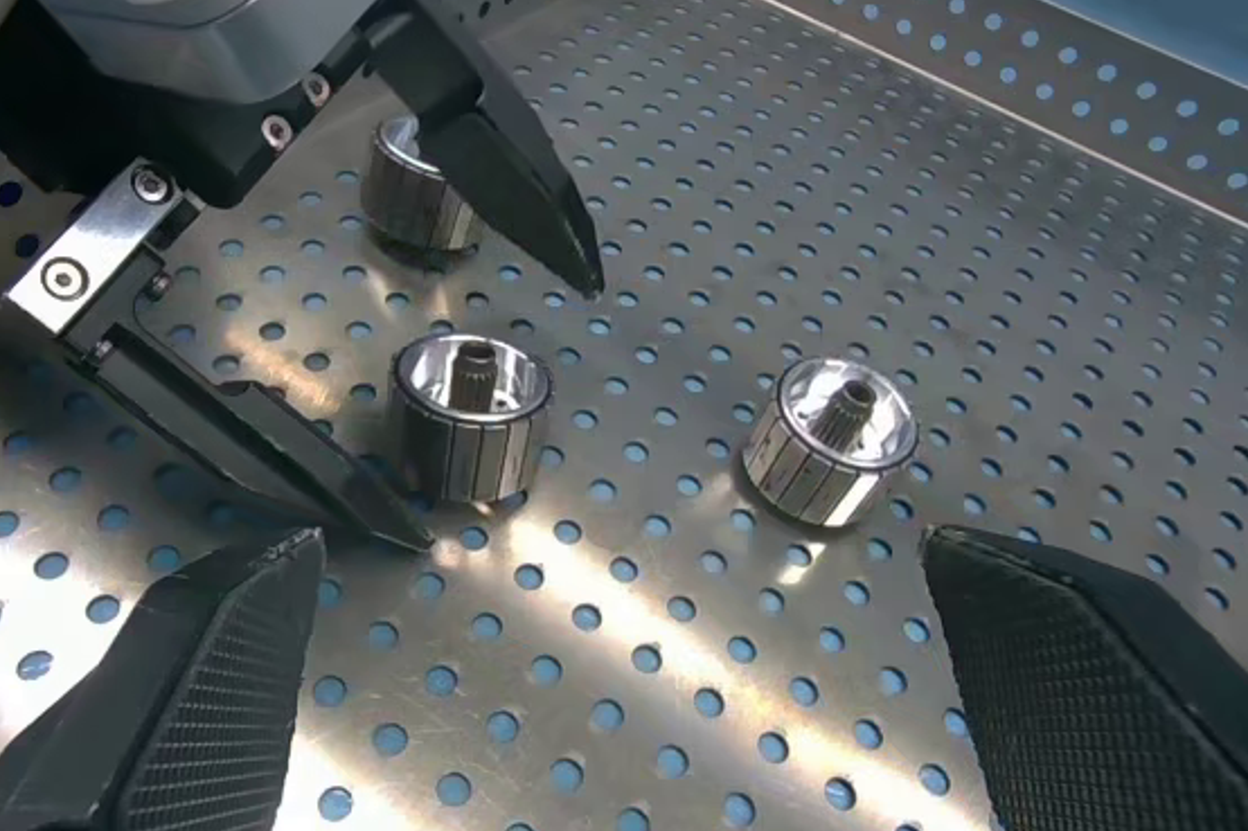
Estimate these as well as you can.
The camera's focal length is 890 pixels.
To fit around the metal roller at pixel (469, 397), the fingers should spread 0.034 meters.
